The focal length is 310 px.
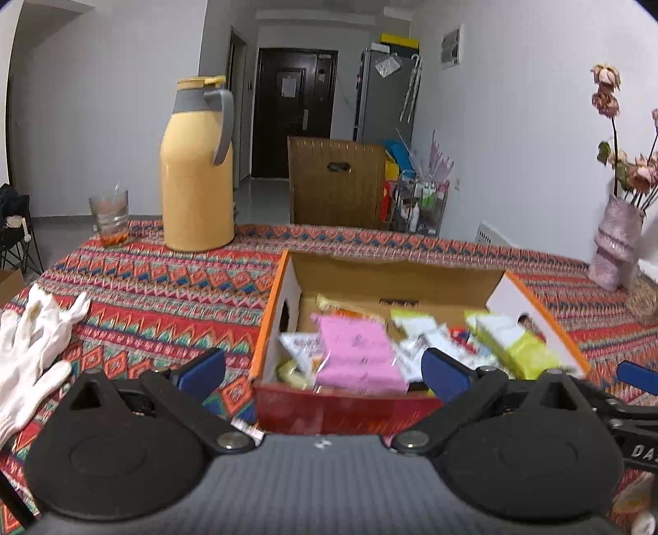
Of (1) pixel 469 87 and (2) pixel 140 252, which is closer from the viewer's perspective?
(2) pixel 140 252

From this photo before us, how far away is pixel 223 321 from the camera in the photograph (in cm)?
36.1

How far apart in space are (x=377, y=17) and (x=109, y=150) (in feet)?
12.534

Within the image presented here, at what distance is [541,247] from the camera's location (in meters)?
1.020

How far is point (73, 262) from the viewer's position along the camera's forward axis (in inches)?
17.50

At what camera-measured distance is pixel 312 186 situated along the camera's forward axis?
1115mm

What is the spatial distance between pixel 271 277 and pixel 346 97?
15.005 ft

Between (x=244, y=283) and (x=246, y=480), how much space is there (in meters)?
0.413

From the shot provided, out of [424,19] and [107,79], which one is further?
[424,19]

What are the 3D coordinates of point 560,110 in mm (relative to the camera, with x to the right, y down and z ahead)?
(932, -646, 810)

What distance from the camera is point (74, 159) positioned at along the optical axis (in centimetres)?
224.3

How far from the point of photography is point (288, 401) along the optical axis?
0.665ft

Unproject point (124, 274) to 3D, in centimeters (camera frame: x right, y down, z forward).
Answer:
(-33.0, -0.1, 43.0)

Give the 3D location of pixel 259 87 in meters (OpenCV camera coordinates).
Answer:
(-1.000, -2.878, 4.014)

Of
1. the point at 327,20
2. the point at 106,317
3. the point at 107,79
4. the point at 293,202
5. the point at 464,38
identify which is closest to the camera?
the point at 106,317

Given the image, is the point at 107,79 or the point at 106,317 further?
the point at 107,79

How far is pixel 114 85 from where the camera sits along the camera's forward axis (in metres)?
1.962

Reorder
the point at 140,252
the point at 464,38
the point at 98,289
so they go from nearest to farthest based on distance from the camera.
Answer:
the point at 98,289 < the point at 140,252 < the point at 464,38

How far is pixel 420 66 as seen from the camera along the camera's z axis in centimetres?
242.0

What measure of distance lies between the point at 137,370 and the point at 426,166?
8.473ft

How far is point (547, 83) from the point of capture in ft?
2.789

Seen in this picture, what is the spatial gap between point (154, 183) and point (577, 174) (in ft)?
10.110

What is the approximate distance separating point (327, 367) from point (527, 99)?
58.85 inches
